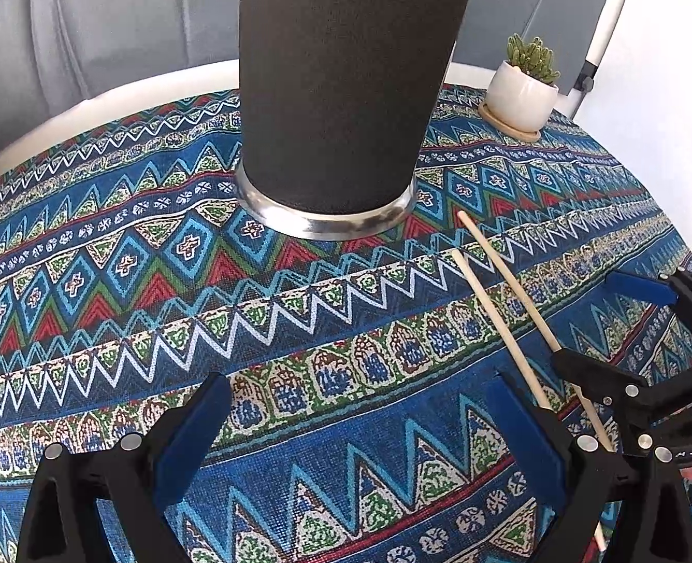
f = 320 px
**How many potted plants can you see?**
Just one.

**Guess how far the patterned tablecloth at (204, 280) is from the lens. (Unit: cm) A rough figure will do. Reply in plain English.**
Along the camera's viewing axis, the patterned tablecloth at (204, 280) is 14 cm out.

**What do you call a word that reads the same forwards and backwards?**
It's called a palindrome.

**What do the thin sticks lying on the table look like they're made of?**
They look like they're made of wood or bamboo.

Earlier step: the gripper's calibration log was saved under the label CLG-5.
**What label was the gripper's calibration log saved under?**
CLG-5

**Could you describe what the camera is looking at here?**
A table covered with a colorful, geometric patterned cloth holds a dark round container with a shiny silver base, a pair of thin light-colored sticks and a small cactus-like plant in a white pot. Black gripper parts with blue pads reach in from the bottom and right edges. Grey fabric and a white wall are visible behind the table.

